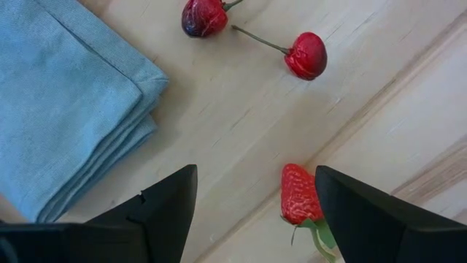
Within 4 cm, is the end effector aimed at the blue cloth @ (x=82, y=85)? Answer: No.
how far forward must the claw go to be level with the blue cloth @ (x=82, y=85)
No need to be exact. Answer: 3 cm ahead.
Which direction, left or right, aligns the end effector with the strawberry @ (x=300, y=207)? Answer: Right.
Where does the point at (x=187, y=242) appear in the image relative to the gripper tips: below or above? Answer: The point at (x=187, y=242) appears below the gripper tips in the image.
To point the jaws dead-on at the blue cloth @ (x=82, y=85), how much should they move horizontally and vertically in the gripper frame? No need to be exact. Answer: Shift 9 cm left and 4 cm up.
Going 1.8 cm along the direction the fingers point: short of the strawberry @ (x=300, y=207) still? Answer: No.
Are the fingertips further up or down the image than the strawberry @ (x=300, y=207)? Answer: The fingertips are further up in the image.
